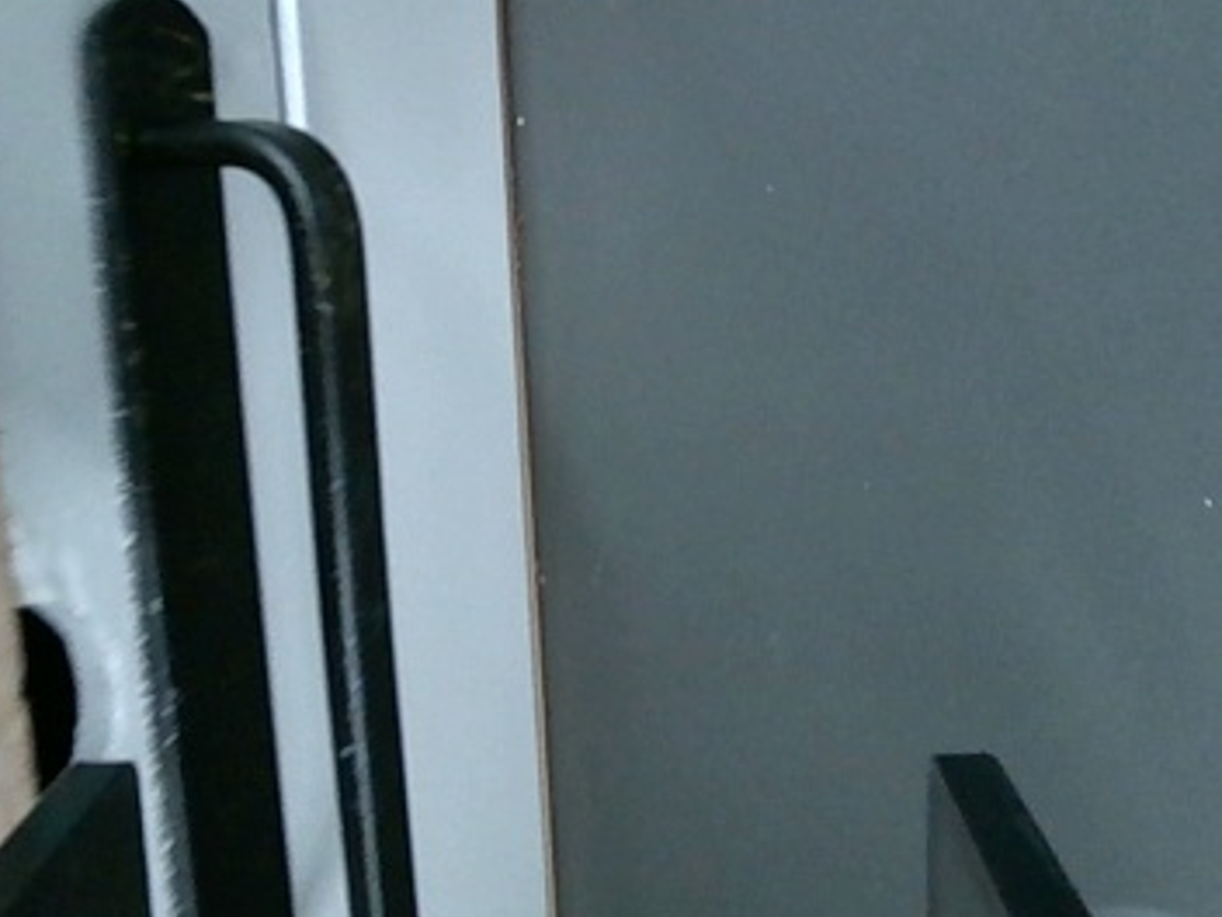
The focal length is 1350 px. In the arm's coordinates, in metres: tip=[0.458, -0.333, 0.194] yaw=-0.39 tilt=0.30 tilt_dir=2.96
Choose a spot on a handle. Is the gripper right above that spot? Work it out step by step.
Handle: pixel (348, 533)
Spot straight below the gripper: (809, 460)
Offset right in the image ≈ -0.046 m
Offset up in the image ≈ 0.025 m (measured parallel to the ground, though from here the point appears below the landing spot)
Image right, in the arm's axes = (cos(yaw), sin(yaw)) = (cos(-0.39), sin(-0.39)) = (0.925, -0.380)
Image up, in the arm's axes = (-sin(yaw), cos(yaw)) = (0.380, 0.925)
Move = offset right * image right + offset up * image up = -0.046 * (0.925, -0.380) + 0.025 * (0.380, 0.925) = (-0.033, 0.041) m
Target = tip + move = (0.458, -0.333) + (-0.033, 0.041) = (0.425, -0.292) m
Distance to move = sqrt((-0.033)^2 + 0.041^2) = 0.053 m
Lined up (within 0.02 m)? 0.053 >= 0.02, so no
